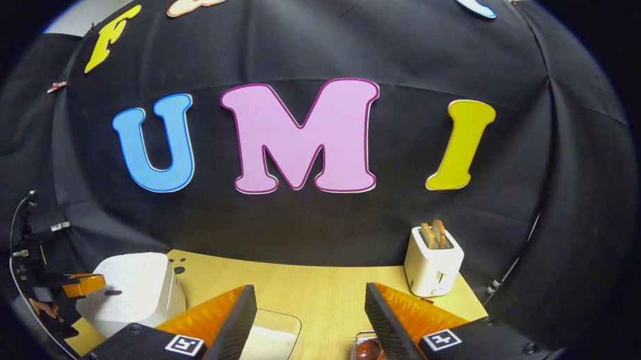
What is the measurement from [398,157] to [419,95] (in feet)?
0.513

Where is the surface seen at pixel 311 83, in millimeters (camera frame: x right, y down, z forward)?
(-14, -203, 379)

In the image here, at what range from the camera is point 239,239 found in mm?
520

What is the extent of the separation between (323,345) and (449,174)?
1.543 ft

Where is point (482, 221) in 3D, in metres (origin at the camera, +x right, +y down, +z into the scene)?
(0.480, 0.127, 0.519)

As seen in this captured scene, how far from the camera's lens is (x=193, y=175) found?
1.413ft

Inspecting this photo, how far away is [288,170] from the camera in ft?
1.469

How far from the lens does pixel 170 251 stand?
21.01 inches

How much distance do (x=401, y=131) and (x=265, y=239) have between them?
1.379ft

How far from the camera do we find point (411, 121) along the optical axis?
410mm

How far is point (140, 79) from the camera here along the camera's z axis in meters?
0.290

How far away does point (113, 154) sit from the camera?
34.8 centimetres

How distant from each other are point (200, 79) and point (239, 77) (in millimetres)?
77

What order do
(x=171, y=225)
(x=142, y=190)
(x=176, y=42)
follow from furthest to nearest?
1. (x=171, y=225)
2. (x=142, y=190)
3. (x=176, y=42)

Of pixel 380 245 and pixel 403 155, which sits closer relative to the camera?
pixel 403 155

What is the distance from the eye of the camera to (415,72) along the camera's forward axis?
0.373m

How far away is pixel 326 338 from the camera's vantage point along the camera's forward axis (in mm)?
285

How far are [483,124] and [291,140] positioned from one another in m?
0.446

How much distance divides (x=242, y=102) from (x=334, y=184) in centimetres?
25.8

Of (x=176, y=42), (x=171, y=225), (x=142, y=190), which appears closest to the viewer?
(x=176, y=42)

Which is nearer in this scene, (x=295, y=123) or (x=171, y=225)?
(x=295, y=123)

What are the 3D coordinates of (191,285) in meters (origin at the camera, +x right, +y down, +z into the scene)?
(-0.300, 0.280, 0.407)

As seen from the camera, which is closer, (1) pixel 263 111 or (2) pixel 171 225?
(1) pixel 263 111
